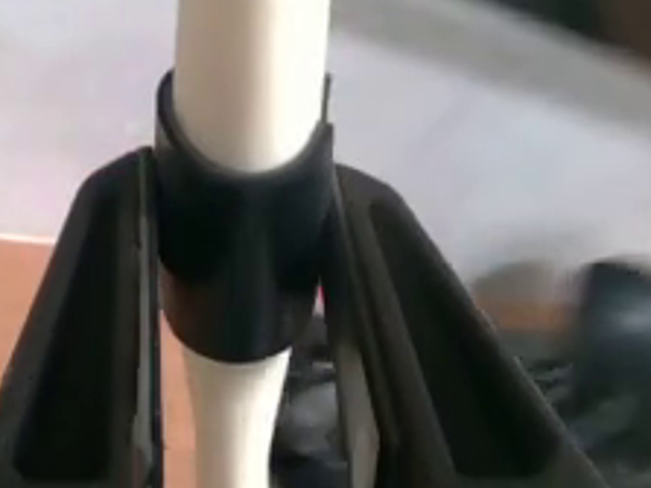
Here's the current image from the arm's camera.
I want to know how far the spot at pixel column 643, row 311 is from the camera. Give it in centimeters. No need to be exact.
114 centimeters.
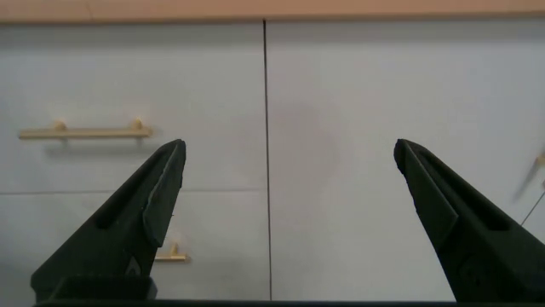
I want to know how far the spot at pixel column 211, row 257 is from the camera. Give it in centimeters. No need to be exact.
49 centimeters.
